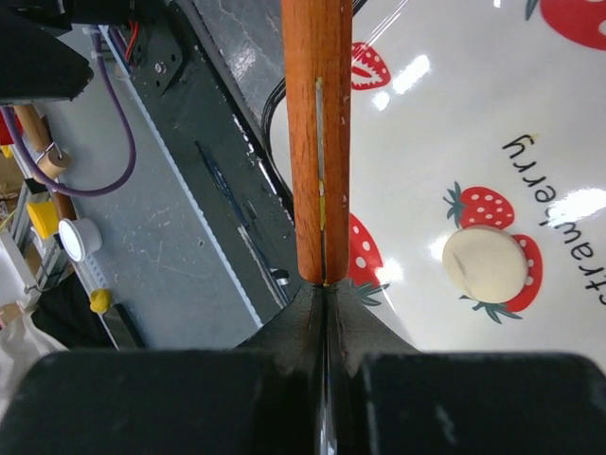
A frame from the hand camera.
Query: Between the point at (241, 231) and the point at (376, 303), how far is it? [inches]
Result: approx. 6.3 in
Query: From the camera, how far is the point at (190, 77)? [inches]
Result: approx. 15.4 in
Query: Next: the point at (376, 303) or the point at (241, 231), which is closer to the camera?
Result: the point at (376, 303)
